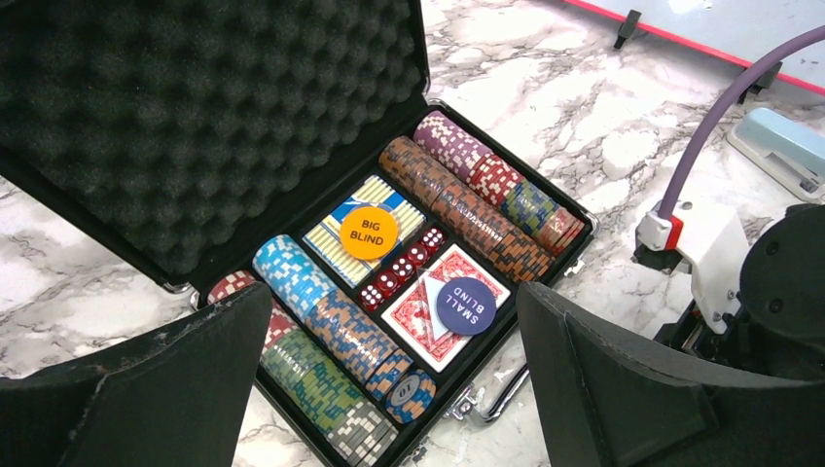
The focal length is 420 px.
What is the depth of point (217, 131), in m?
0.292
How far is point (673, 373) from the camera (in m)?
0.069
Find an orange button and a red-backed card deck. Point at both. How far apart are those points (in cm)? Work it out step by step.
Orange button: pixel (368, 226), depth ≈ 36.0 cm
Red-backed card deck: pixel (408, 318), depth ≈ 34.2 cm
Difference in the image plane ≈ 8.3 cm
Depth difference = 36.0 - 34.2 = 1.8 cm
Straight-line distance = sqrt(difference in the image plane^2 + depth difference^2) = sqrt(8.3^2 + 1.8^2) = 8.5 cm
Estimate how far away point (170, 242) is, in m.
0.311
